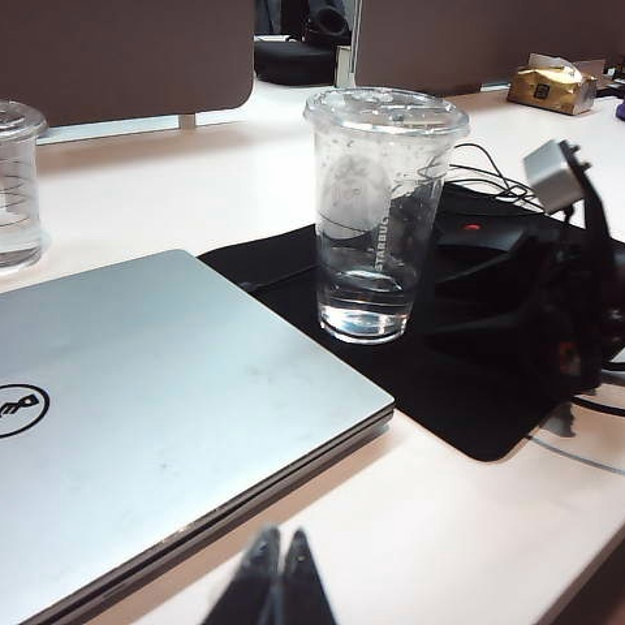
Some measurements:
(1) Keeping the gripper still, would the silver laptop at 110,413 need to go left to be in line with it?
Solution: No
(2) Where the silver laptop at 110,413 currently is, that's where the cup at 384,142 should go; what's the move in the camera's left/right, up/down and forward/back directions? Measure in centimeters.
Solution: 13.7 left, 13.8 down and 1.0 back
